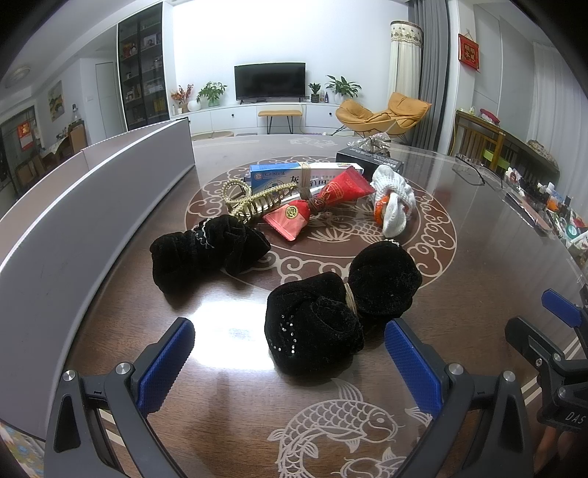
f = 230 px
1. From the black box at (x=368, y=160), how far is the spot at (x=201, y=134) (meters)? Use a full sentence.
From the black box at (x=368, y=160) to the spot at (x=201, y=134) it is 2.972 m.
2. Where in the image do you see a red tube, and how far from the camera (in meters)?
(x=320, y=202), 0.272 m
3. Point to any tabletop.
(x=478, y=265)
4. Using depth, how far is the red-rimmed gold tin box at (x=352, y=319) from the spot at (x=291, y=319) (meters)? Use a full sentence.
No red-rimmed gold tin box in view, so I can't say.
